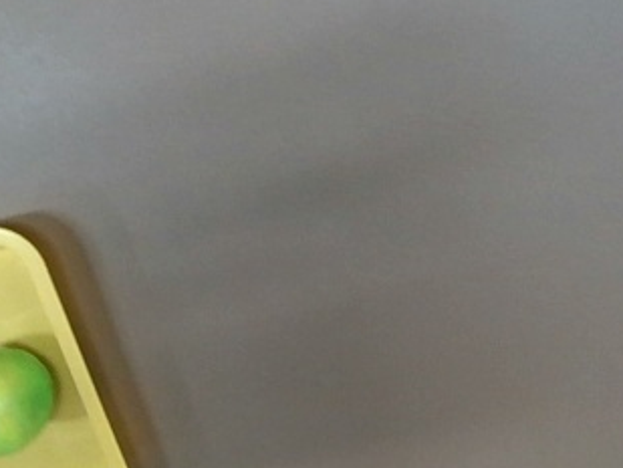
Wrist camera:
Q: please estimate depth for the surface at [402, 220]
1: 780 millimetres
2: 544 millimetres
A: 2
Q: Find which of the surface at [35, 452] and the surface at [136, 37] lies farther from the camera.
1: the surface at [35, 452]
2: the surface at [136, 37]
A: 1
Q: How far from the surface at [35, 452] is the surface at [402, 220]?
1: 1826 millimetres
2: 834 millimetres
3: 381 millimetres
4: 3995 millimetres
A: 3
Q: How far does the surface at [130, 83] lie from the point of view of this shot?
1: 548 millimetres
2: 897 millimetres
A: 1
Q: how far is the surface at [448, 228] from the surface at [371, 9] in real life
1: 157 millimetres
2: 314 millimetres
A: 1
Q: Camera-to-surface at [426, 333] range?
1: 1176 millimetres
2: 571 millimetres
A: 2
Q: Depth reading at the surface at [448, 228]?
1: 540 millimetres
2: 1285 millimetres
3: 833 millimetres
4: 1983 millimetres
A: 1
